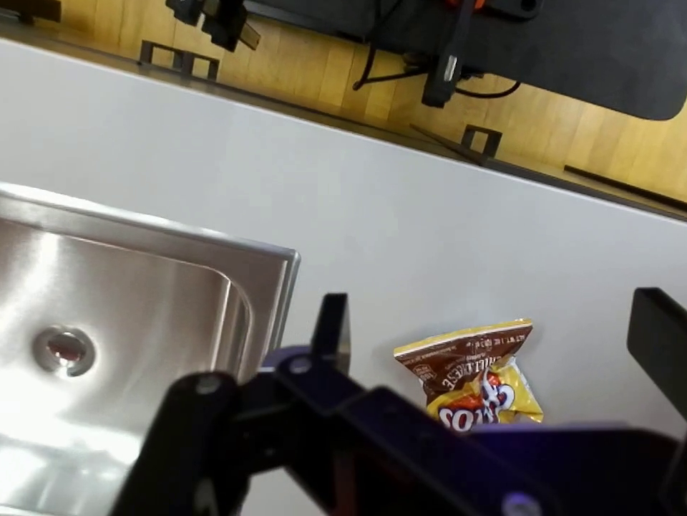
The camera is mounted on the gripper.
- Quick one: depth of the point at (227, 117)?
- 17.3 inches
- Give me the range from the camera to the point at (575, 95).
- 16.8 inches
- Note to self: check how much farther the point at (619, 180) is from the camera than the point at (522, 405).
- 30.8 inches
- What's the camera depth reading for the packet located at (479, 372)?
- 17.4 inches
- How far back from the lens is the point at (456, 314)?
- 19.1 inches
- Estimate the camera's range to the point at (319, 170).
- 17.7 inches
